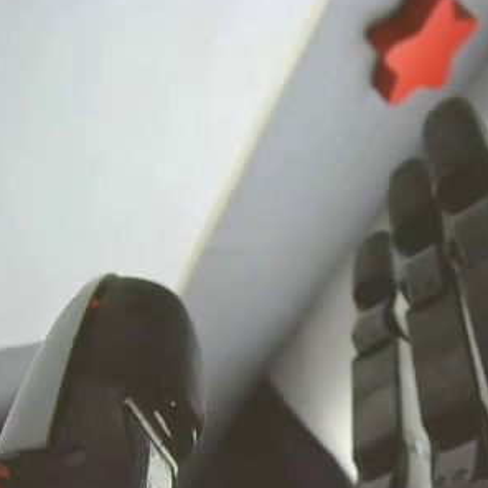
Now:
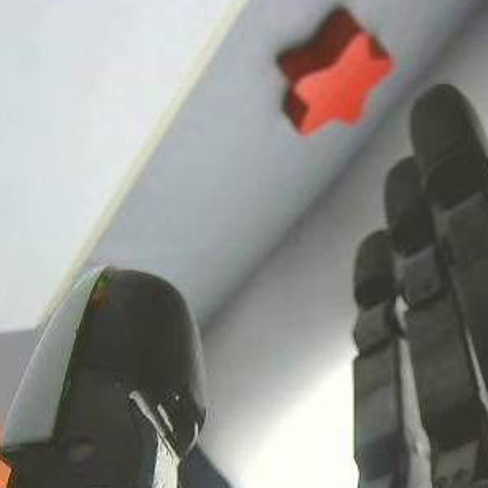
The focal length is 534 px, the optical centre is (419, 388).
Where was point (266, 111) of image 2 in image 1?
[357, 86]
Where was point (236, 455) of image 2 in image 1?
[340, 430]
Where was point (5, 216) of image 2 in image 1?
[138, 209]
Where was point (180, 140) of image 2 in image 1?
[282, 124]
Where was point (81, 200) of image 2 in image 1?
[200, 189]
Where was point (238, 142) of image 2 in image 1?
[332, 121]
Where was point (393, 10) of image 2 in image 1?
out of view
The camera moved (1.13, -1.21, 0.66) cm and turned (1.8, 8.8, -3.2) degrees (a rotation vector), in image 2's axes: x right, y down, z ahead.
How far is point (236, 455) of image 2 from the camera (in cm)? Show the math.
Same point in image 1: (340, 430)
Lens distortion: small
Without the rotation = (340, 430) rotated by (-1.8, -8.8, 3.2) degrees = (250, 442)
Disparity in x = 250 - 236 = 14 px
Pixels from centre = 250 - 419 = -169 px
Depth = (focal length × move right - pixels from centre × move ahead) / disparity = (534 × 1.13 - (-169) × 0.66) / 14 = (603.42 - (-111.54)) / 14 = 714.96 / 14 = 51.1 cm
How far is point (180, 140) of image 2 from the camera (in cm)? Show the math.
Same point in image 1: (282, 124)
Lens distortion: small
Without the rotation = (282, 124) rotated by (-1.8, -8.8, 3.2) degrees = (209, 122)
Disparity in x = 209 - 180 = 29 px
Pixels from centre = 209 - 419 = -210 px
Depth = (focal length × move right - pixels from centre × move ahead) / disparity = (534 × 1.13 - (-210) × 0.66) / 29 = (603.42 - (-138.6)) / 29 = 742.02 / 29 = 25.6 cm
